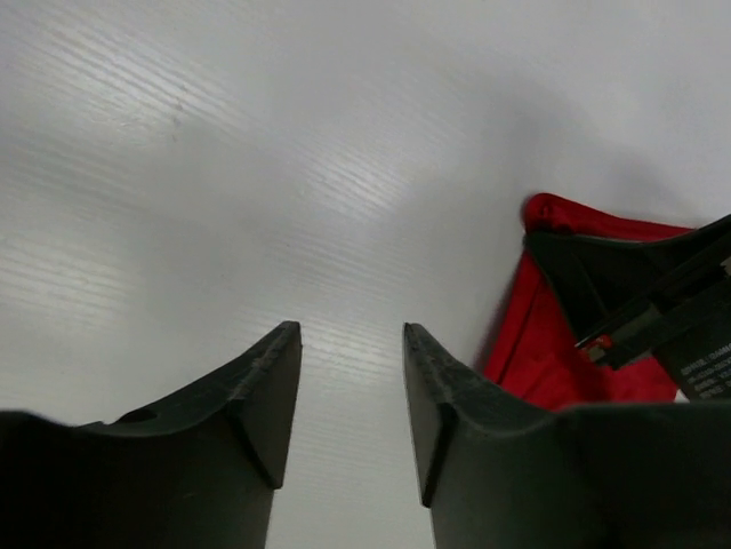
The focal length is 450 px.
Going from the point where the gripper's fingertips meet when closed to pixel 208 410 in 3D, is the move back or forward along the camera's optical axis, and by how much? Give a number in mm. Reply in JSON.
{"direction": "back", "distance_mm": 72}

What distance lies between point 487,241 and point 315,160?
12.7 cm

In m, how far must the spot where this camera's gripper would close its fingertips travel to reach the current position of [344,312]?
0.12

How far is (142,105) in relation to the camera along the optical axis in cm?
20.3

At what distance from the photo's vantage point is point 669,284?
0.22m

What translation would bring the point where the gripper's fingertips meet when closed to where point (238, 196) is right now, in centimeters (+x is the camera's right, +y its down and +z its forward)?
(-6.2, -6.0, 8.1)

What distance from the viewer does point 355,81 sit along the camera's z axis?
23.6 centimetres

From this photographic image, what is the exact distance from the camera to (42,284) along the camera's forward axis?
20.8 centimetres

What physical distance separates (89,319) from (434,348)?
187 mm

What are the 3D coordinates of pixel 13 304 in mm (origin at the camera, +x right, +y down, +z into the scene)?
(-166, 11, 206)

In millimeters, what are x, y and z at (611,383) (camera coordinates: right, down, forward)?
(202, 85, 369)

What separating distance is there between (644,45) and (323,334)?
28.9 cm

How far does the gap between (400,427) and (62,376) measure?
206mm

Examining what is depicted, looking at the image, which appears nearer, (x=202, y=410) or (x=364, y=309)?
(x=202, y=410)

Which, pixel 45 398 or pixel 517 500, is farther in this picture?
pixel 45 398

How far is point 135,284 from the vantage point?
223mm

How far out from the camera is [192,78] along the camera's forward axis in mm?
208

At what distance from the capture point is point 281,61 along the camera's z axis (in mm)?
219

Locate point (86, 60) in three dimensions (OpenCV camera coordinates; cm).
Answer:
(-12.2, -9.5, 19.1)

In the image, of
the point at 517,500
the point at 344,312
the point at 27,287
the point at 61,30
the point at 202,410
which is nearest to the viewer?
the point at 517,500

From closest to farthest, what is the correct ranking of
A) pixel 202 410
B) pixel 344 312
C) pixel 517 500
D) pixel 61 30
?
pixel 517 500, pixel 202 410, pixel 61 30, pixel 344 312

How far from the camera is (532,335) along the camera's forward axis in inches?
12.88

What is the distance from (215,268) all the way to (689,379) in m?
0.25

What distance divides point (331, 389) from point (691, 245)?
0.21 metres

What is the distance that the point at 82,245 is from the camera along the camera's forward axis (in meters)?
0.21

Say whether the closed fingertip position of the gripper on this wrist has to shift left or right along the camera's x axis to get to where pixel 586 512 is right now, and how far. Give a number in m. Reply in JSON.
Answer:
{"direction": "right", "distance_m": 0.022}

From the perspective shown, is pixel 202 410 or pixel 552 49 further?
pixel 552 49
